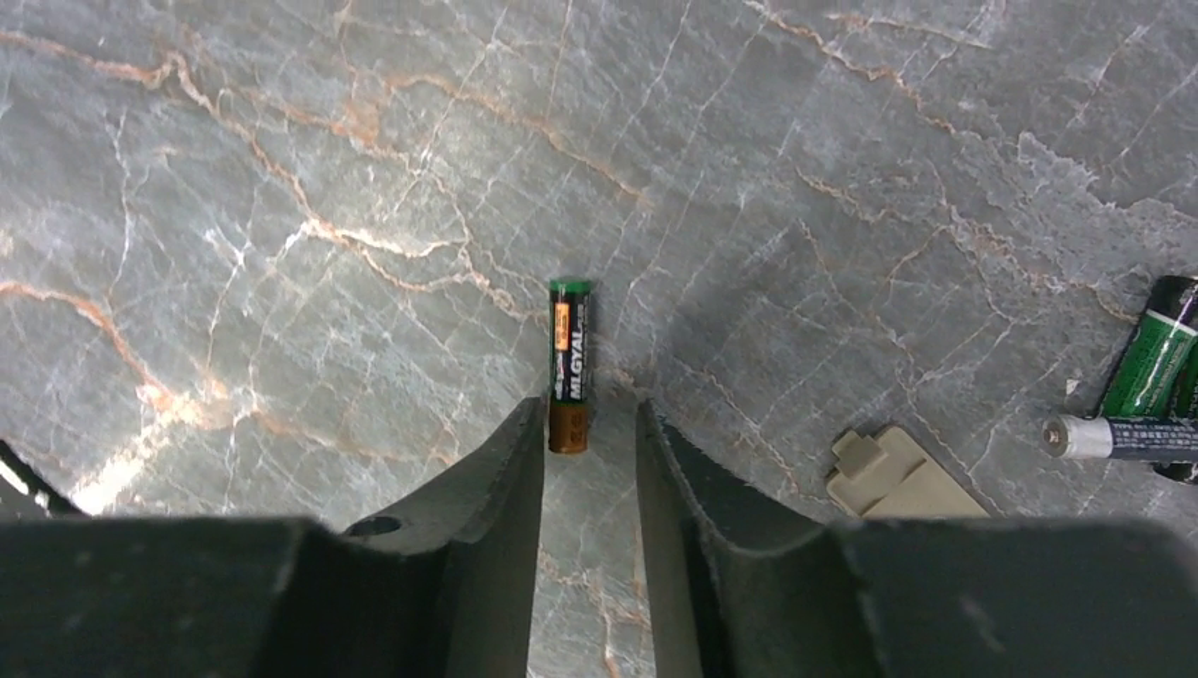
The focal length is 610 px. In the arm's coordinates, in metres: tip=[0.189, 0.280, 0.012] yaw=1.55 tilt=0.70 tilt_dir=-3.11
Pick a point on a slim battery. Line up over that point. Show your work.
Slim battery: pixel (567, 288)
Where the gripper would land: (589, 409)
Gap right in the image ≈ -0.005 m
Gap up in the image ≈ 0.030 m
Image right, in the arm's axes = (cos(yaw), sin(yaw)) = (cos(1.55), sin(1.55)) = (0.021, 1.000)
Image up, in the arm's axes = (-sin(yaw), cos(yaw)) = (-1.000, 0.021)
Move = gap right * image right + gap up * image up = -0.005 * (0.021, 1.000) + 0.030 * (-1.000, 0.021) = (-0.030, -0.004) m
Goal = tip + move = (0.189, 0.280) + (-0.030, -0.004) = (0.159, 0.276) m
Length of the move = sqrt((-0.030)^2 + (-0.004)^2) = 0.030 m
Lined up already (within 0.02 m)? 0.030 >= 0.02, so no
